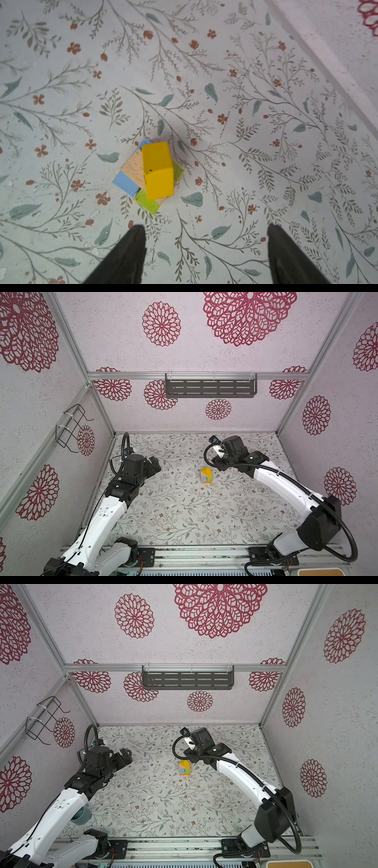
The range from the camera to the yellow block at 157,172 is 20.1 cm.
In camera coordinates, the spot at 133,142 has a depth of 28.5 cm.
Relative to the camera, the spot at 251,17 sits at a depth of 34.8 cm.
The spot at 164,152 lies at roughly 21.9 cm from the camera.
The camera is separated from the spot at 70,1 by 28.6 cm.
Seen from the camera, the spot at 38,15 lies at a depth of 27.5 cm.
